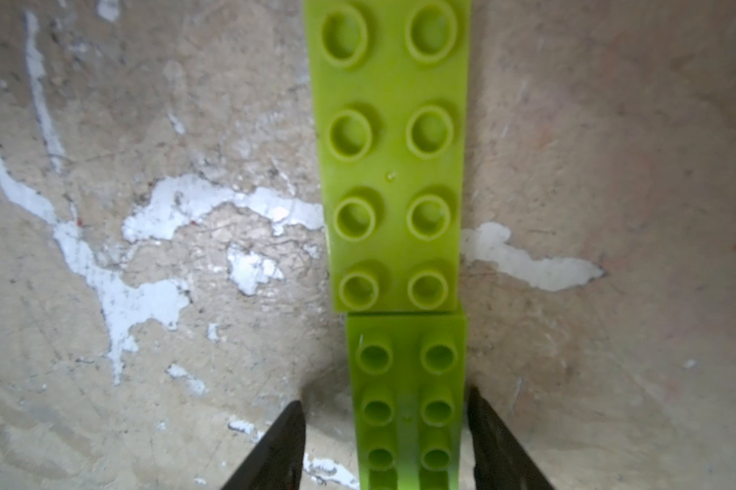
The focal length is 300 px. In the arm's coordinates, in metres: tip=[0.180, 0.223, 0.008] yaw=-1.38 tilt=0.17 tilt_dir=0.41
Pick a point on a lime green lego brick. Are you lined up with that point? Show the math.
Lime green lego brick: pixel (388, 40)
Going straight down, the gripper lands at: (386, 417)
Error right in the image ≈ 0.000 m
Error up in the image ≈ 0.095 m
Image right, in the arm's axes = (cos(yaw), sin(yaw)) = (cos(-1.38), sin(-1.38)) = (0.190, -0.982)
Image up, in the arm's axes = (-sin(yaw), cos(yaw)) = (0.982, 0.190)
Move = error right × image right + error up × image up = 0.000 × (0.190, -0.982) + 0.095 × (0.982, 0.190) = (0.093, 0.018) m
Goal = tip + move = (0.180, 0.223) + (0.093, 0.018) = (0.273, 0.241) m
Distance to move = √(0.093² + 0.018²) = 0.095 m
Lined up (within 0.02 m)? 0.095 ≥ 0.02, so no
